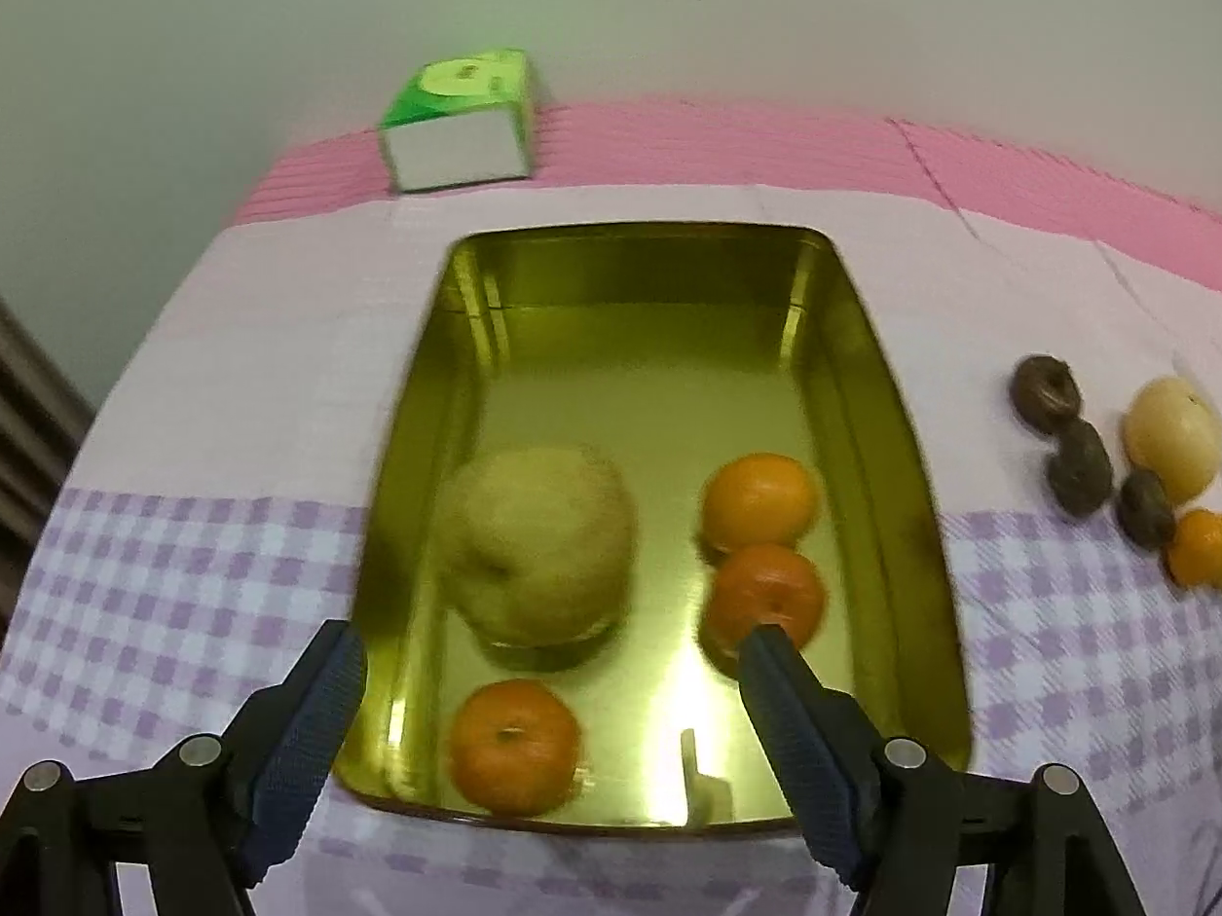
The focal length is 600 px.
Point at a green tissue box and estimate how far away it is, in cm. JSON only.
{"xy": [465, 118], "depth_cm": 33.0}
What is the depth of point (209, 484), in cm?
25.0
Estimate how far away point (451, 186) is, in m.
0.374
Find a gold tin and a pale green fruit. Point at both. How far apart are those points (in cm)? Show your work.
Gold tin: pixel (870, 356), depth ≈ 19.5 cm
Pale green fruit: pixel (543, 556), depth ≈ 15.4 cm
Gap in the image plane ≈ 13.5 cm
Depth gap = 19.5 − 15.4 = 4.1 cm
Distance = √(gap in the image plane² + depth gap²) = √(13.5² + 4.1²) = 14.1 cm
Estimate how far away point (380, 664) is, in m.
0.174
